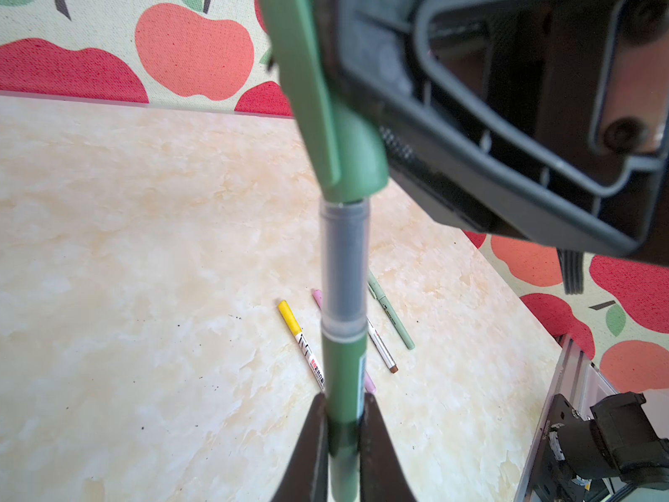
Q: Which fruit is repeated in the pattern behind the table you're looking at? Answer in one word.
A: Apple
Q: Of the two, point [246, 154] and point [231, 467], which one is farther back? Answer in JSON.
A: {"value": "point [246, 154]"}
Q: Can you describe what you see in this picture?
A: I see my gripper over a pale, marble-look table, with a green pen-like object upright in front of me, several coloured pens lying behind it, and apple-patterned walls or panels beyond.
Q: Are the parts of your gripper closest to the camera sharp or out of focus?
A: Out of focus
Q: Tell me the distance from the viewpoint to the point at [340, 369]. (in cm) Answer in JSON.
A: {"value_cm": 7.2}
